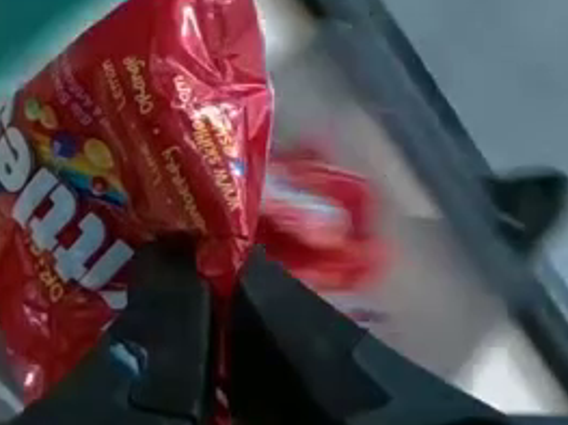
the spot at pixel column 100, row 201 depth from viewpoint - 10.3 cm
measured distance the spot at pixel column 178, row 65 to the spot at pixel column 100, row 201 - 2.5 cm
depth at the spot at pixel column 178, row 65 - 9.4 cm
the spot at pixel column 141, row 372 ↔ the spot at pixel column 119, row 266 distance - 4.1 cm
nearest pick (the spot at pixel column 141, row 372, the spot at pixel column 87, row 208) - the spot at pixel column 141, row 372
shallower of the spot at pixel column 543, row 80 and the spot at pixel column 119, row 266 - the spot at pixel column 119, row 266
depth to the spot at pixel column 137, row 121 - 9.5 cm
